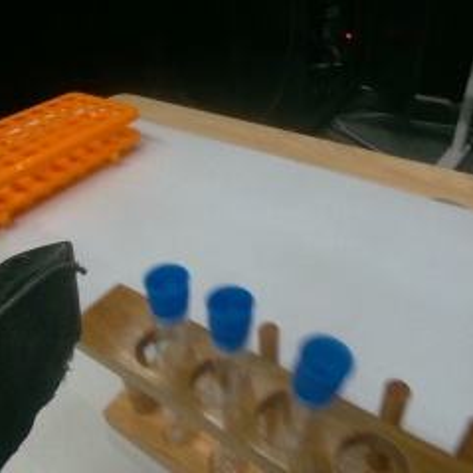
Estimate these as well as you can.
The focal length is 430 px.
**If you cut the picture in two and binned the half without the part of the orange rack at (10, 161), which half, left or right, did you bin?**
right

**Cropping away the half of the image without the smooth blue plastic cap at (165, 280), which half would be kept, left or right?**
left

